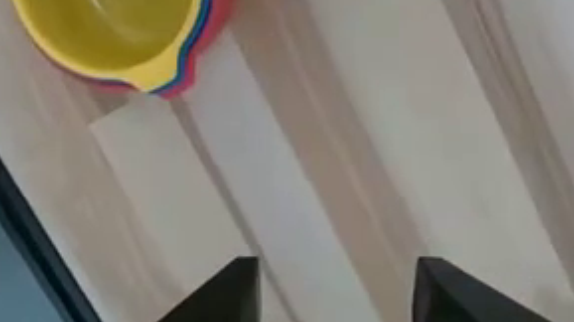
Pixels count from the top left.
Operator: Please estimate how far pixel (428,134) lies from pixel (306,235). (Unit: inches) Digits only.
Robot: 3.0
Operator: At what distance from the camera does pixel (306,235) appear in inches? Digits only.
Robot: 12.4
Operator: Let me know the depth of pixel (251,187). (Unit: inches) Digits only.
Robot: 12.3
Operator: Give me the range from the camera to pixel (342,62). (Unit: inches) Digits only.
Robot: 11.4
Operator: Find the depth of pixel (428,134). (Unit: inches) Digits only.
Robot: 11.5
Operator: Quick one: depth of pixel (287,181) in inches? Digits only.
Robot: 12.2
